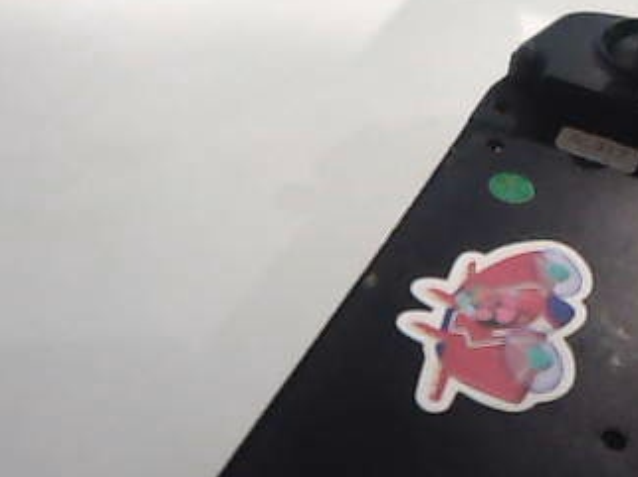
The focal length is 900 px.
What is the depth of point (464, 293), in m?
0.171
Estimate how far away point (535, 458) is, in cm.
14.6
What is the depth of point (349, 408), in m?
0.148
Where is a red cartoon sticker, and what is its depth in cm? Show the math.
Pixel: (510, 305)
Edge pixels: (397, 326), (581, 326)
Apparent size = 581 − 397 = 184 px
Real size ≈ 3.5 cm
Depth = focal length × real size ÷ apparent size = 900 × 3.5 ÷ 184 = 17.1 cm
